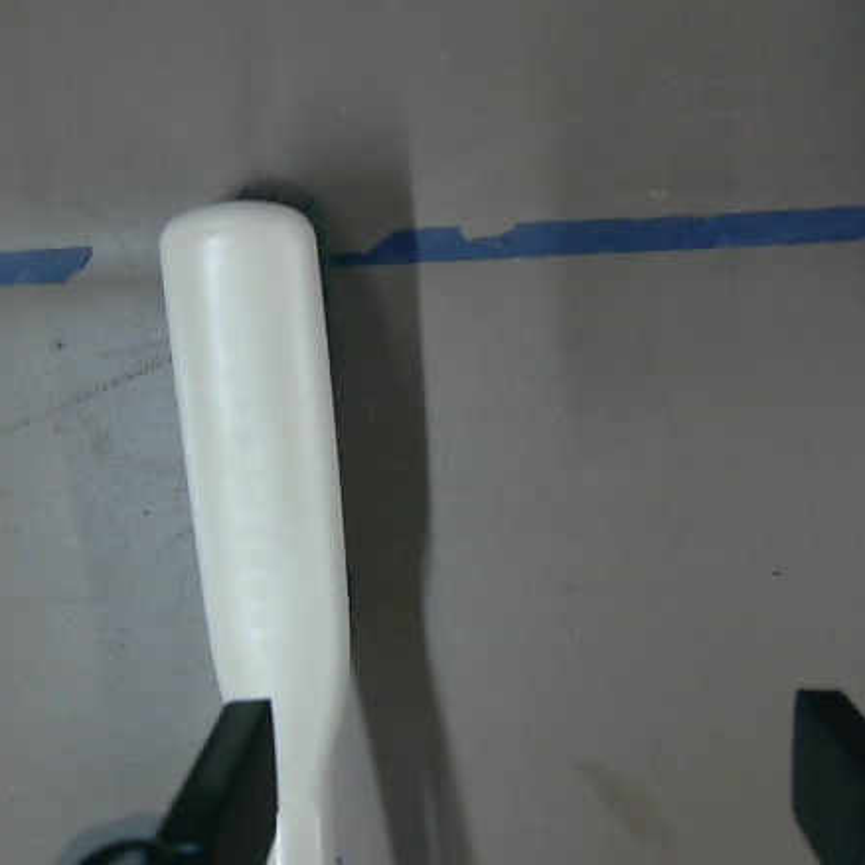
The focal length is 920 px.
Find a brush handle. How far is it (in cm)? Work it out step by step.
Location: (247, 415)
Edge pixels: (198, 543), (341, 527)
Size in the image = sqrt((341 - 198)^2 + (543 - 527)^2) = 144 px
Actual size ≈ 3.9 cm
Distance = focal length * actual size / size in the image = 920 * 3.9 / 144 = 24.9 cm
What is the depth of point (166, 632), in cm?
30.1
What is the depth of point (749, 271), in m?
0.272
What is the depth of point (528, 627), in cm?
29.9
